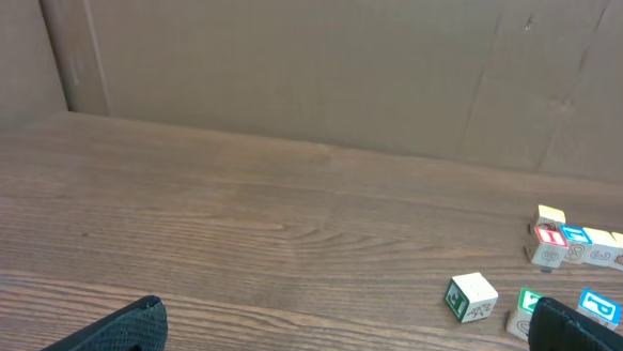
### How far are the gripper fingertips from the pale block @ (x=471, y=295)? Give it in centimeters. Answer in a sentence.
From the end effector fingertips to the pale block @ (x=471, y=295) it is 23.5 centimeters.

